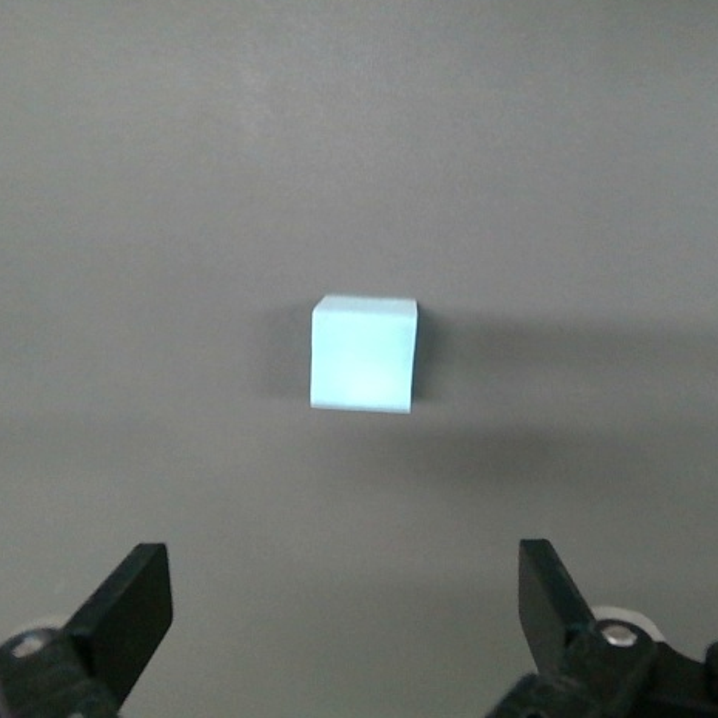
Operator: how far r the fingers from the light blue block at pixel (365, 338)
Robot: 19.3cm, roughly.
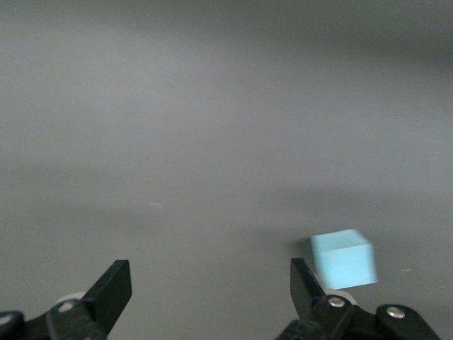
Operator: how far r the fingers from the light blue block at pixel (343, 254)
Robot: 28.7cm, roughly.
